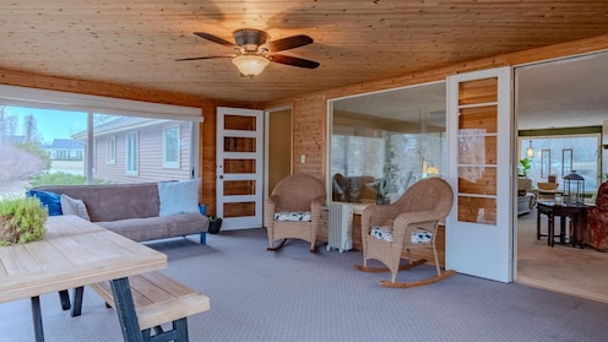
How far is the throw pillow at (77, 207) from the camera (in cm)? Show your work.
Endpoints: (61, 195), (89, 220)
Actual span ≈ 42.2 cm
Apparent span = sqrt((89 - 61)^2 + (220 - 195)^2) = 38 px
Focal length ≈ 360 px
Distance = focal length * actual span / apparent span = 360 * 42.2 / 38 = 399.8 cm
